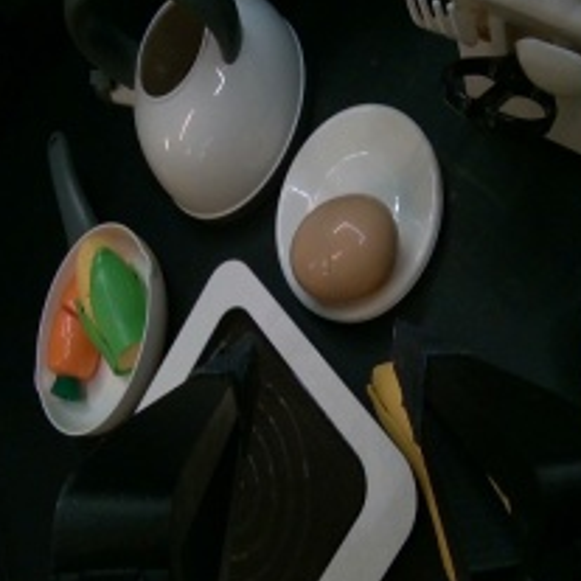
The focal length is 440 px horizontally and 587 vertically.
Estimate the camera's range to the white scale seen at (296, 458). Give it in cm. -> It's 21.6 centimetres away.
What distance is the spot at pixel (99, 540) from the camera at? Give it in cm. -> The camera is 7.0 centimetres from the spot at pixel (99, 540).
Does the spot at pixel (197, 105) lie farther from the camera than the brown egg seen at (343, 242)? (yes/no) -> Yes
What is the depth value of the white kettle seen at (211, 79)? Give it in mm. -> Roughly 257 millimetres from the viewpoint.
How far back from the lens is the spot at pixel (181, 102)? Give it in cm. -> I'd say 26.4 centimetres.
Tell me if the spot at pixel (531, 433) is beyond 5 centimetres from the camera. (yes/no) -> Yes
